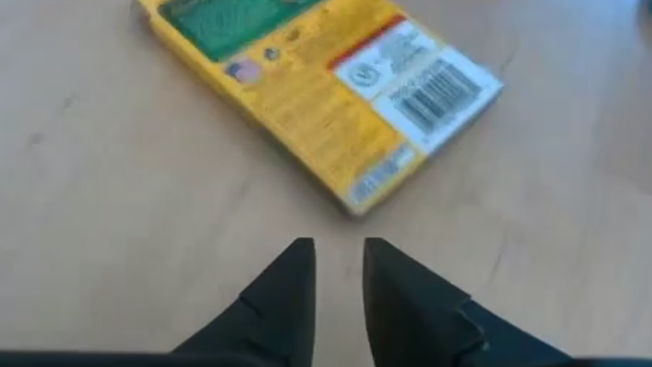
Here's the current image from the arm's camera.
<question>please estimate depth for the spot at pixel 559,267
Give it in centimetres.</question>
<answer>14.2 cm</answer>
<question>Estimate depth: the spot at pixel 414,281. Give it in centimetres.</question>
<answer>8.3 cm</answer>
<question>what is distance of the yellow crayon box near 317,66 to the camera
Give it in centimetres.</question>
<answer>14.8 cm</answer>
